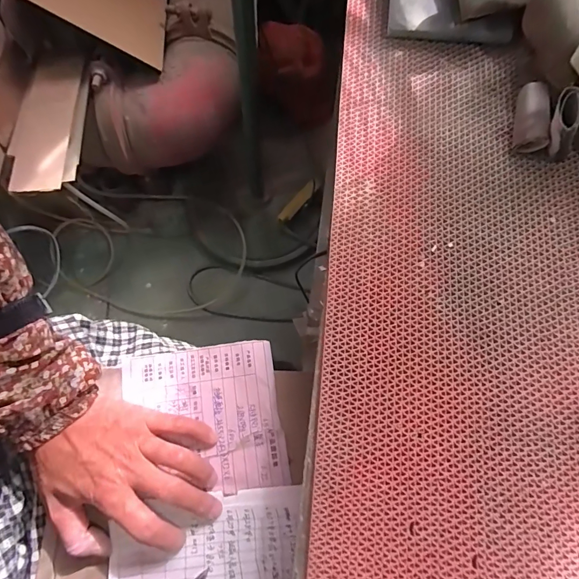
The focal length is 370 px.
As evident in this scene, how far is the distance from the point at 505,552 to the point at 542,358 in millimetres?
145

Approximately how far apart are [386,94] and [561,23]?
0.147 m

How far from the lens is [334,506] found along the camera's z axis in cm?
27.1

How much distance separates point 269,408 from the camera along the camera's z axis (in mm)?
354

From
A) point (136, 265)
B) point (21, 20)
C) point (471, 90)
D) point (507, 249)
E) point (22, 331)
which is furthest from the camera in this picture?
point (136, 265)

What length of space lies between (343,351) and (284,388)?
0.092m

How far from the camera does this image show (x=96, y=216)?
3.355 ft

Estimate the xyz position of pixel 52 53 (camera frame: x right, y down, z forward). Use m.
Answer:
(-0.462, -0.461, 0.729)

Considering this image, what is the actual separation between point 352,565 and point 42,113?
842mm

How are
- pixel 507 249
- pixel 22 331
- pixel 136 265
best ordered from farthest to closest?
pixel 136 265 > pixel 507 249 > pixel 22 331

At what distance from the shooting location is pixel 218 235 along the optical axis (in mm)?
1039

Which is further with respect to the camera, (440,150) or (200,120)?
(200,120)

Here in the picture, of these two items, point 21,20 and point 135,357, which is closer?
point 135,357

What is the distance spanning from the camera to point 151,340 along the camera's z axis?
1.317ft

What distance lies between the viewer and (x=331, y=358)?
299 millimetres

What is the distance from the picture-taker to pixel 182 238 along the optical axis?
1.057 metres

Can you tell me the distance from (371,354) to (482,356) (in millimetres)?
90

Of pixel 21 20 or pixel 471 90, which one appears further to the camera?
pixel 21 20

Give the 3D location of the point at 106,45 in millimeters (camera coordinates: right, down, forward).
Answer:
(-347, -463, 710)

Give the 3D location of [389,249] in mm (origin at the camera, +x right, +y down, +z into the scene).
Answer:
(86, -34, 322)

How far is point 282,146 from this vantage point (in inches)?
41.21

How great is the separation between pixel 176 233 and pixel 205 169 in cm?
20.0

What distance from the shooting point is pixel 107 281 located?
1.040 m
